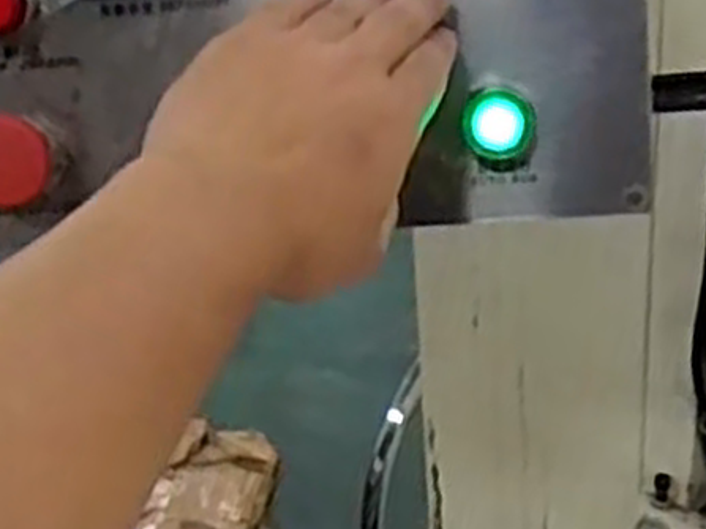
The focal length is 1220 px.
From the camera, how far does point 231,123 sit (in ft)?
1.285

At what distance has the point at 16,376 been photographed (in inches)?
10.79

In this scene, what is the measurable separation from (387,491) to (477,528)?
185 mm

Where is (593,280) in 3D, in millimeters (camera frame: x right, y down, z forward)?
(211, 14, 1066)

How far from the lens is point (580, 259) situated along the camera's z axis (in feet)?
3.493

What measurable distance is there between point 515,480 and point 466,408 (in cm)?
8.8

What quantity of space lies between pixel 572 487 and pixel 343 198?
2.762ft

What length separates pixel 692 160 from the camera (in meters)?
0.957

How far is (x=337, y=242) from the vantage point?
1.327 ft

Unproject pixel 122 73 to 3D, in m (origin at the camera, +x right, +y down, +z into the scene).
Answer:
(-0.099, -0.082, 0.530)

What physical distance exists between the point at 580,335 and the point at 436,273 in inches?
6.43

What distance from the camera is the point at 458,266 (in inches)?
45.97

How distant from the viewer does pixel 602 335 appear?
108.5cm

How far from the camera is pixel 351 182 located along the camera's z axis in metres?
0.401

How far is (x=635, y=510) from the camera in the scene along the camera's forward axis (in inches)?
44.31

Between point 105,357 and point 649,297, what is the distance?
0.802 metres

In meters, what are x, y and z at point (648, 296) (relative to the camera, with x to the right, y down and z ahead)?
(0.252, 0.027, 1.030)
